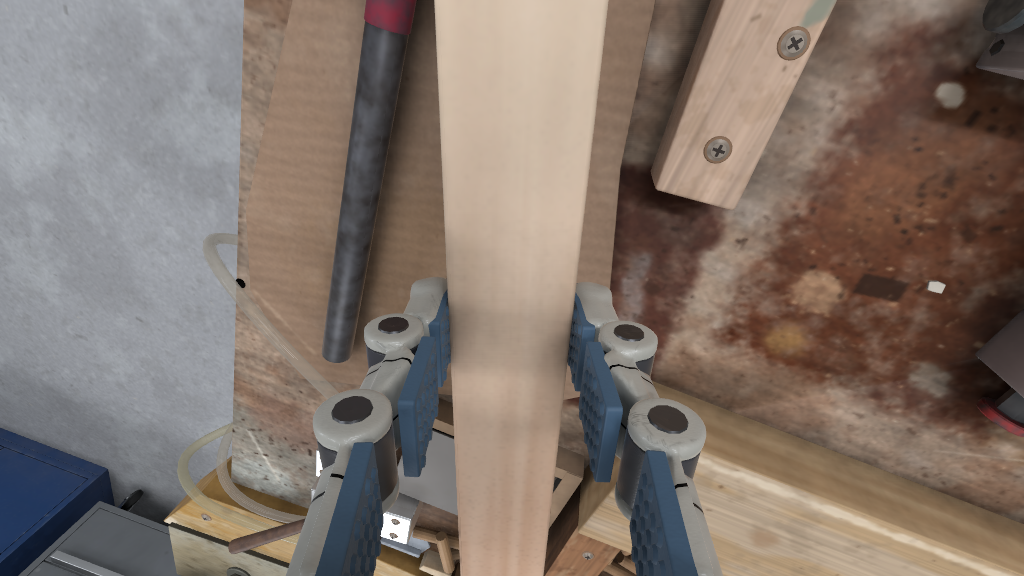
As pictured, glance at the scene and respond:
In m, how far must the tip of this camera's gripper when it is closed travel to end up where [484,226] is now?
0.036

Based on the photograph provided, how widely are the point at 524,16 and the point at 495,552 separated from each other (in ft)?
0.629

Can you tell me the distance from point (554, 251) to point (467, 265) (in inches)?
0.93

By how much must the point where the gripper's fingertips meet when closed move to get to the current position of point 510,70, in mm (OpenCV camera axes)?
(0, -63, -36)

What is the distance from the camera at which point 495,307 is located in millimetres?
134

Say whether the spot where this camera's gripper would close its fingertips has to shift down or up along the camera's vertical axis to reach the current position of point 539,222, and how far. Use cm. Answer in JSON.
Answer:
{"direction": "up", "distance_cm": 3.2}

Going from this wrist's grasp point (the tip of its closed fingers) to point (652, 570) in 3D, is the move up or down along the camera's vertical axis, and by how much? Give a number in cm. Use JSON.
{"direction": "down", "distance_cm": 3.1}

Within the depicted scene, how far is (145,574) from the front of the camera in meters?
1.661

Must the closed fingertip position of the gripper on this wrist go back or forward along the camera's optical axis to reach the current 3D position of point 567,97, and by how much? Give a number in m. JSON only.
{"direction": "back", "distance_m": 0.033}

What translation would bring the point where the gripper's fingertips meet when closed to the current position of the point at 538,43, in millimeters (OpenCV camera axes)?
(6, -68, -39)

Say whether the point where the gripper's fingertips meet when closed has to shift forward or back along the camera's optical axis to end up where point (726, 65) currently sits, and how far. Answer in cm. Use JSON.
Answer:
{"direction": "forward", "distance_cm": 4.6}

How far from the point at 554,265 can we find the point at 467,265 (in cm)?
2.3

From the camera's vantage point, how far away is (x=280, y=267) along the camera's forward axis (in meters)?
0.303

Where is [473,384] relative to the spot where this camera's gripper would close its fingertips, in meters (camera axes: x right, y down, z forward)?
(-0.012, 0.015, 0.010)

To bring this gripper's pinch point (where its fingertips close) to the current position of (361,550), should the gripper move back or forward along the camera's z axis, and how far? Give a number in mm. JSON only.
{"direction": "back", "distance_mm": 64}

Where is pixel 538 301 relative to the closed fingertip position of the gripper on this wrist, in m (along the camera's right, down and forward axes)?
(0.008, -0.012, -0.006)

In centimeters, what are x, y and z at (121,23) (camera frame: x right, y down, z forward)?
(-86.4, -58.5, 104.4)

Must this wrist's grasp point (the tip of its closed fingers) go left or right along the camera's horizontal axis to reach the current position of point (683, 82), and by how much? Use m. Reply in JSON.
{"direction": "right", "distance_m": 0.077}

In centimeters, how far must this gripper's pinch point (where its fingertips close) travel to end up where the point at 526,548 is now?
10.6

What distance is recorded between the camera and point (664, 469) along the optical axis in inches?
3.30
